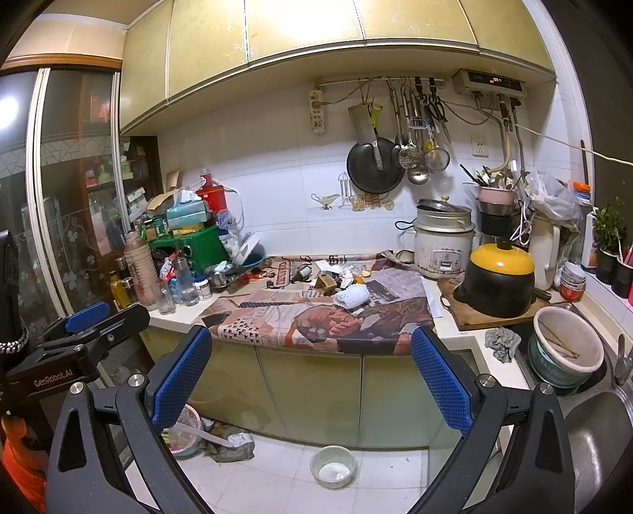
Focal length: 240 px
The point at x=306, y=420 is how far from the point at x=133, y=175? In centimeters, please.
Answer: 155.7 centimeters
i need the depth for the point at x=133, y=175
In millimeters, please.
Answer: 1072 millimeters
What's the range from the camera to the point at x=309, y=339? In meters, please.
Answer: 0.637 meters
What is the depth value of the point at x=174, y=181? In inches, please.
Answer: 44.2 inches
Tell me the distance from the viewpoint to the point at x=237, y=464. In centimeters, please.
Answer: 85.0 centimeters
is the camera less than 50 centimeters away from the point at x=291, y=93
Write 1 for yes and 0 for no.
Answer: 0
